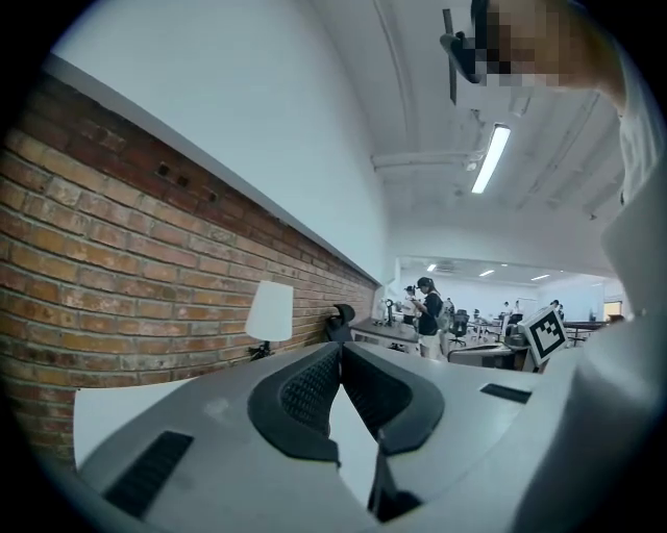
| the spot at pixel 339,306 z distance from camera | 1.17 m. |
| the lamp at 270,311 z distance from camera | 0.45 m. |
| the spot at pixel 301,335 z distance from camera | 1.00 m. |
